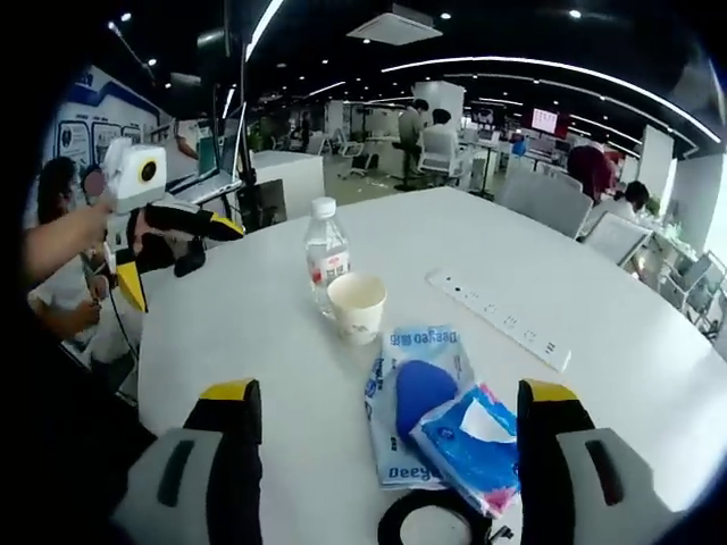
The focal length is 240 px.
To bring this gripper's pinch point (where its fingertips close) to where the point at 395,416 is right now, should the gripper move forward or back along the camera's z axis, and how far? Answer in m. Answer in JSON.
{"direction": "forward", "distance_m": 0.106}

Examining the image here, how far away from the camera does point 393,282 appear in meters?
0.453

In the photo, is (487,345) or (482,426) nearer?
(482,426)

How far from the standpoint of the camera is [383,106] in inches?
177.75

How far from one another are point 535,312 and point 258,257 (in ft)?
1.995

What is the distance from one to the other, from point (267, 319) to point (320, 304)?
0.100 meters

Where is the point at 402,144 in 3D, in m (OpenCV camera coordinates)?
(0.284, -2.025, 3.334)

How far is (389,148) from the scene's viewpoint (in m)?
3.986

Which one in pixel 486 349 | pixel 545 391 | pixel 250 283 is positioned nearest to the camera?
pixel 545 391

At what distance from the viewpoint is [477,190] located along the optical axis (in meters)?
3.425

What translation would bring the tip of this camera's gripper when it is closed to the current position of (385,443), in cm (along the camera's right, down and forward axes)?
(-1.0, 12.0, 7.8)

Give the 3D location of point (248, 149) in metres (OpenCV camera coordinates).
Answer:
(-0.513, -0.475, 0.708)

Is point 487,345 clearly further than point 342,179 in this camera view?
No

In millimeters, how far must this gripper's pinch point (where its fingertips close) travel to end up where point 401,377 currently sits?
160

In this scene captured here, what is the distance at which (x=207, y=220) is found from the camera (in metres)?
0.228

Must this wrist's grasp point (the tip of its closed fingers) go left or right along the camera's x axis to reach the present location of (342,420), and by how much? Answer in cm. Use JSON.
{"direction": "left", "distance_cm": 6.0}

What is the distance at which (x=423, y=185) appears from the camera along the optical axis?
11.232 feet

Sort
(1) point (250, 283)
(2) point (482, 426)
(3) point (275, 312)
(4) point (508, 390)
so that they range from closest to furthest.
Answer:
(2) point (482, 426)
(4) point (508, 390)
(3) point (275, 312)
(1) point (250, 283)

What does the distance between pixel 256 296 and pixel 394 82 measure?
608.9cm

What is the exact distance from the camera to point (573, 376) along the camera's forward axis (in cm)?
26.4

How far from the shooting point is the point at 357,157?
436.5 centimetres

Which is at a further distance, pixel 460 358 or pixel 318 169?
pixel 318 169

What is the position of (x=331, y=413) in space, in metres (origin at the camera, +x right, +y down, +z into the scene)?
(-0.062, 0.163, 0.243)

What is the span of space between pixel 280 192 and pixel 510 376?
7.127ft

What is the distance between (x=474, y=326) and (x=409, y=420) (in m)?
0.195

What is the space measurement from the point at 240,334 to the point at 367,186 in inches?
143.65

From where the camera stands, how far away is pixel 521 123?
2.422m
